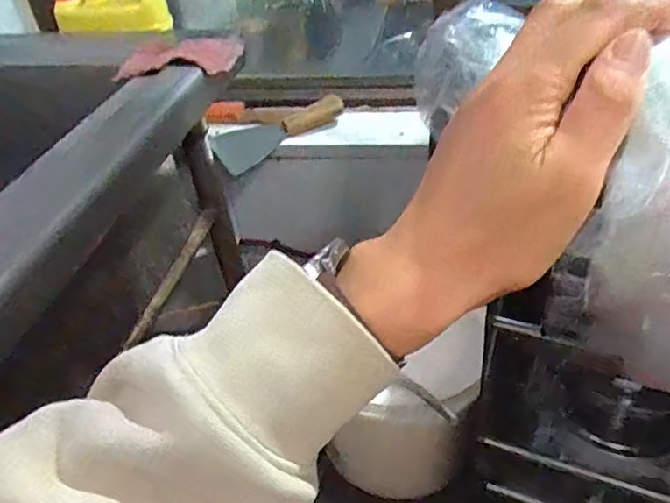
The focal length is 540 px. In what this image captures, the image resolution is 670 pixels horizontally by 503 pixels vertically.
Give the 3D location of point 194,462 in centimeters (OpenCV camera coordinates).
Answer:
(-4.8, 7.2, 18.9)

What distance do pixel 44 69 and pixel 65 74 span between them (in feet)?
0.083

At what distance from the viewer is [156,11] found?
811 millimetres

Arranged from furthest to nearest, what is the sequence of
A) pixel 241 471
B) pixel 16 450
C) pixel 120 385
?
1. pixel 120 385
2. pixel 16 450
3. pixel 241 471

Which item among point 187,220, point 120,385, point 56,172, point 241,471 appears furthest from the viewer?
point 187,220

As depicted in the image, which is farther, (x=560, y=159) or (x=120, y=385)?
(x=120, y=385)

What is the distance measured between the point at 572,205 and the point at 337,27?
134.5 cm

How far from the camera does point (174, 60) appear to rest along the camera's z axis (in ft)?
2.053

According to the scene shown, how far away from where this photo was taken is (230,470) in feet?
0.634

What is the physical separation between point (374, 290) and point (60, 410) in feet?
0.440

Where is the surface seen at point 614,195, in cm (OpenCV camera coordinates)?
(11.5, -2.3, 21.7)

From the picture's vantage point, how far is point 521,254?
0.709 feet

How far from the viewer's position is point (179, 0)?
4.202 feet

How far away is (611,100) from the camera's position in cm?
20.2

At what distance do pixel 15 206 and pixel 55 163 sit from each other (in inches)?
1.98

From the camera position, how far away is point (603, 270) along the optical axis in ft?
0.748

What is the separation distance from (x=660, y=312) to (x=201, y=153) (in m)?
0.686

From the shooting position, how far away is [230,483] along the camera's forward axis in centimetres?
19.4

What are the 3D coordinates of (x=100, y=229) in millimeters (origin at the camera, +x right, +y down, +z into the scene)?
(-192, -18, 457)

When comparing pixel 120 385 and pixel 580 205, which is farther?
pixel 120 385

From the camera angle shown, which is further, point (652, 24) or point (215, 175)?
point (215, 175)

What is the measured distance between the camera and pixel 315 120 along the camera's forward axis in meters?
0.857

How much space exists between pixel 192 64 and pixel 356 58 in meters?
0.980
